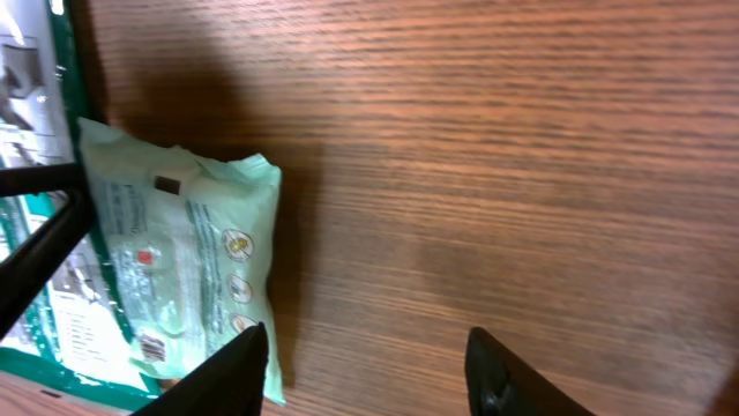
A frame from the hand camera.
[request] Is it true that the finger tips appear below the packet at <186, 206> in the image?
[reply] Yes.
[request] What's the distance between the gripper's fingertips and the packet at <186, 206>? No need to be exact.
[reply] I'd put it at 86 millimetres.
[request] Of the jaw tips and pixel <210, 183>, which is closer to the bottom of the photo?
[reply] The jaw tips are nearer the bottom of the photo than pixel <210, 183>.
